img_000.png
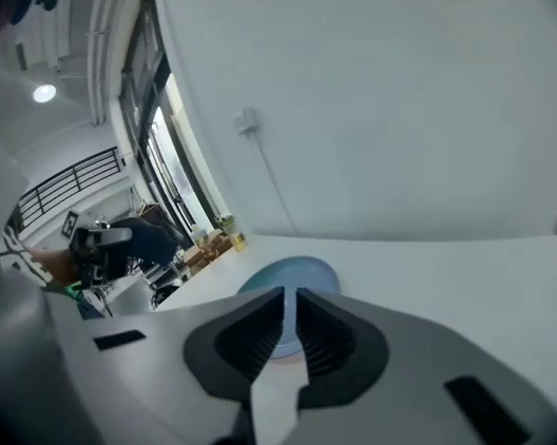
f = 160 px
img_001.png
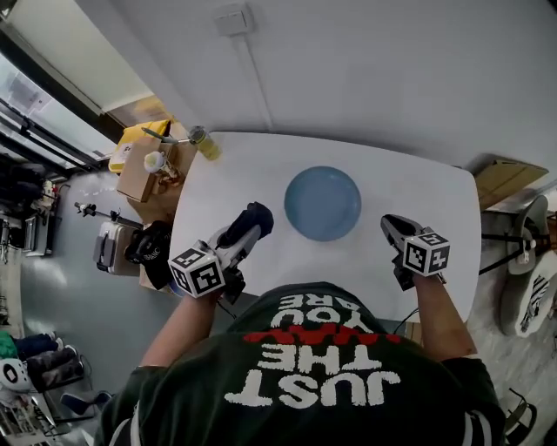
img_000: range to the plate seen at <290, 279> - 0.401 m
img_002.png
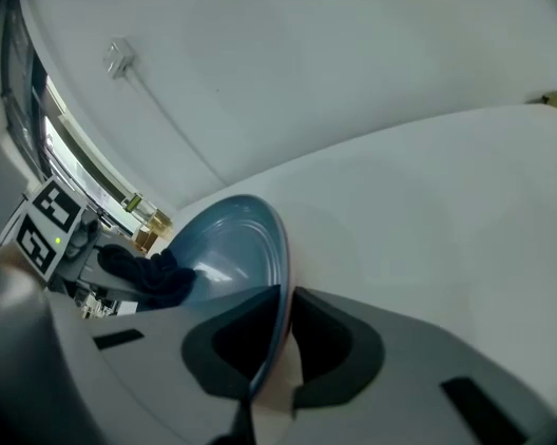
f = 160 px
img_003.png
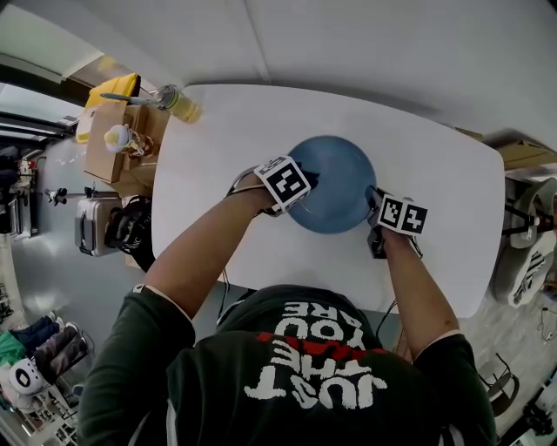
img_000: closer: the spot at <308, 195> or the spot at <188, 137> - The spot at <308, 195>
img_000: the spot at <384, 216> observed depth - 0.438 m
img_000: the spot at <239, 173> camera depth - 0.725 m
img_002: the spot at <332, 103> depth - 0.282 m
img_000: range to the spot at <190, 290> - 0.609 m
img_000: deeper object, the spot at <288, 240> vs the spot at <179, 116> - The spot at <179, 116>
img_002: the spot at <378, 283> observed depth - 0.128 m
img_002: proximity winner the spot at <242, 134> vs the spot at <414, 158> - The spot at <414, 158>
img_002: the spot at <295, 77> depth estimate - 0.254 m
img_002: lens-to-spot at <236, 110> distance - 0.324 m
